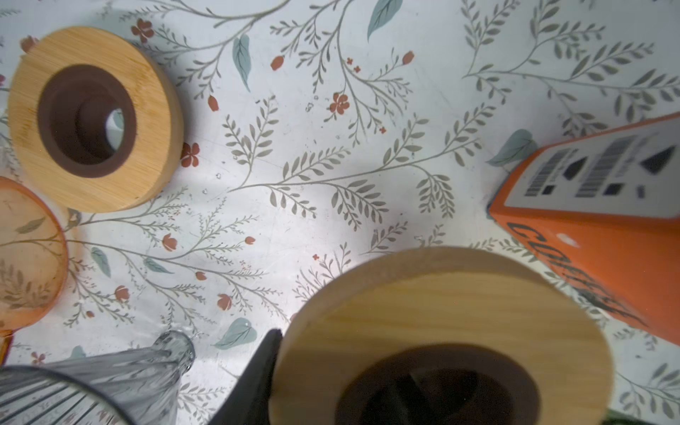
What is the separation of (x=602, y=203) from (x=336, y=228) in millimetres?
126

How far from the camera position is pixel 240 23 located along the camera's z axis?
0.155 meters

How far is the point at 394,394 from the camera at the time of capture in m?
0.063

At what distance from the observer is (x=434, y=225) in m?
0.162

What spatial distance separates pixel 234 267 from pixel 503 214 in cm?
17.9

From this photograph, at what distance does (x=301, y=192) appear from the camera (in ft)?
0.538

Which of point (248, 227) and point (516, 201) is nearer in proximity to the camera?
point (516, 201)

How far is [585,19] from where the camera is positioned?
146mm

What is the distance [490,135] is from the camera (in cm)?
15.5

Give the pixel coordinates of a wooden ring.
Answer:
[441, 312]

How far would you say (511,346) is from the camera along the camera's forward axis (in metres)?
0.062

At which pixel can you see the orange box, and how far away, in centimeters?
[606,258], 10.5 centimeters

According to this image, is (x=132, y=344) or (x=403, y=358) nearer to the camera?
(x=403, y=358)

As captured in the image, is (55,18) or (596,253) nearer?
(596,253)

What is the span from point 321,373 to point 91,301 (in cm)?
20.9

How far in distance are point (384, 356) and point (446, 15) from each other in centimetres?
18.3

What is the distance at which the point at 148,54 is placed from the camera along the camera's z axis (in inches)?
6.25

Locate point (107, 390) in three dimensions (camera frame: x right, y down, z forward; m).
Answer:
(-0.086, 0.067, 0.093)

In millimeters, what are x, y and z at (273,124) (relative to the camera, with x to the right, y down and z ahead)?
(-36, -52, 160)
